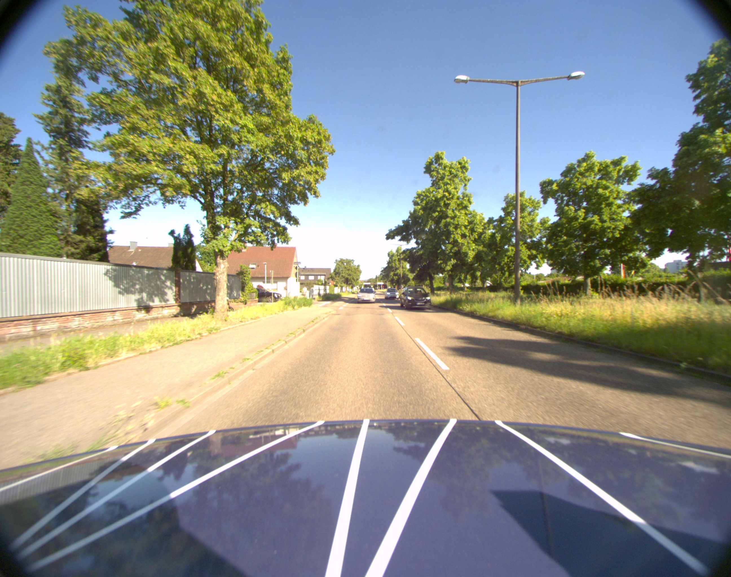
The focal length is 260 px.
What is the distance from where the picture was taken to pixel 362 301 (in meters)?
25.8

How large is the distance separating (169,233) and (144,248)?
33167 millimetres

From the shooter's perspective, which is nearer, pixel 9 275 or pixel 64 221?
pixel 9 275

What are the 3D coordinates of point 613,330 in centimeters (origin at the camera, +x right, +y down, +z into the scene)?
(645, 102, 671)

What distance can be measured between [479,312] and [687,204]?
45.4 ft

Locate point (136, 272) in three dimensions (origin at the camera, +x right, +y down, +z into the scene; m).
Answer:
(-8.83, -0.71, 9.83)

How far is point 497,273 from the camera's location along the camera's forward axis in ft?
154

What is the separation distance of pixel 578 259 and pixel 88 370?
3075cm

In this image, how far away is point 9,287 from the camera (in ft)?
20.7

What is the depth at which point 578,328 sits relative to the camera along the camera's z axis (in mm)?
7156

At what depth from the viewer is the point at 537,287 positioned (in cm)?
3863

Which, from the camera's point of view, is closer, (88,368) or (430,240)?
(88,368)

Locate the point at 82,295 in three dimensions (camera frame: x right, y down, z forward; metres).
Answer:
(-8.84, 0.13, 7.99)

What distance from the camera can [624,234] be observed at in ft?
76.5

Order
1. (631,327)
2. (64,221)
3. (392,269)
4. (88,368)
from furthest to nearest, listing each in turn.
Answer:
(392,269)
(64,221)
(631,327)
(88,368)

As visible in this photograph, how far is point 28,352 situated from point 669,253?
27.1 metres

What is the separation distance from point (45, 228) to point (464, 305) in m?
17.4

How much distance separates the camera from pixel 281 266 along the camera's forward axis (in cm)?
3683

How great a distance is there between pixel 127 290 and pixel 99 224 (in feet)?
7.87

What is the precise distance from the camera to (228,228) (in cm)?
928

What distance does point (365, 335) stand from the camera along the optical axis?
9.22m

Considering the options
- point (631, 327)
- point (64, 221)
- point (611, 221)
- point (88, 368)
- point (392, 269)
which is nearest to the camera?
point (88, 368)

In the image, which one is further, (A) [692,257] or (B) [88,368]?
(A) [692,257]
